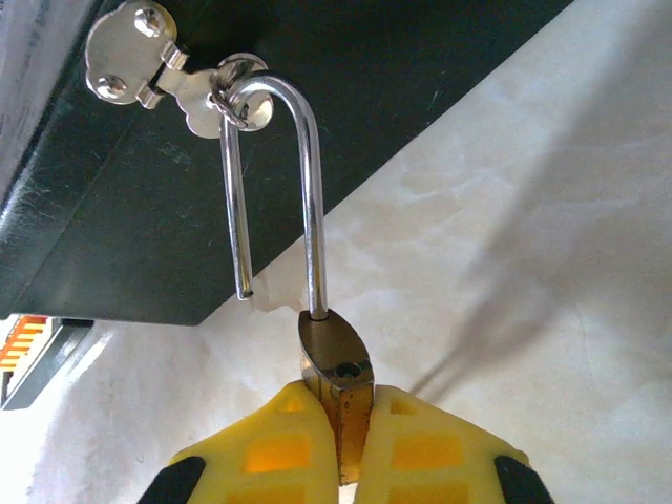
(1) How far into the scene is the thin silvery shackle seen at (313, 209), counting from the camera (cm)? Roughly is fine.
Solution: 9 cm.
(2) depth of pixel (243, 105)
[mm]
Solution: 88 mm.
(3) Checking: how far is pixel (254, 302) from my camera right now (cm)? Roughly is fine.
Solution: 17 cm.
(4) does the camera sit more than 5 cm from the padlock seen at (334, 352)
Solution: Yes.
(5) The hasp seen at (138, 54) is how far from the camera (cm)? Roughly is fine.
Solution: 8 cm.
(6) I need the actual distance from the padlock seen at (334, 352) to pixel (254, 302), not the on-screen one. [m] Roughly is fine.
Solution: 0.08 m.
